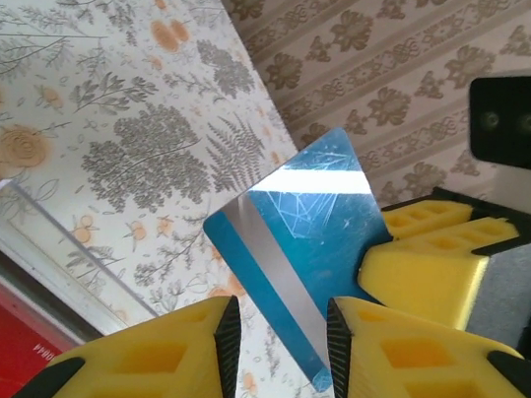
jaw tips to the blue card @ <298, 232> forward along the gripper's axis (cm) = 3
